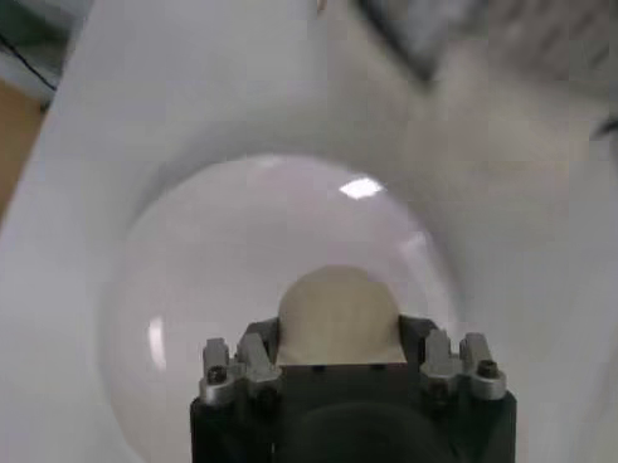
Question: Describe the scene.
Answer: A black gripper with metal fittings reaches in from the bottom edge, with a rounded beige item at its front. Below it is a shiny, round white dish on a pale surface. A blurry grey object with dark slots or holes is at the upper right, and a brown area shows at the left edge.

Question: Looking at this photo, what's the depth of the plate located at (214, 266) in inches?
Answer: 14.6 inches

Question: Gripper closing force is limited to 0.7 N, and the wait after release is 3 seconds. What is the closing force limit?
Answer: 0.7 N

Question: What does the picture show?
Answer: It shows a robot gripper with a rounded beige item at its front, over a round white dish on a light tabletop.

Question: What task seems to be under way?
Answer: The gripper seems to be placing a beige item on the dish or picking it up.

Question: Can you tell how far the spot at (15, 196) is from the camera in inches?
Answer: 14.3 inches

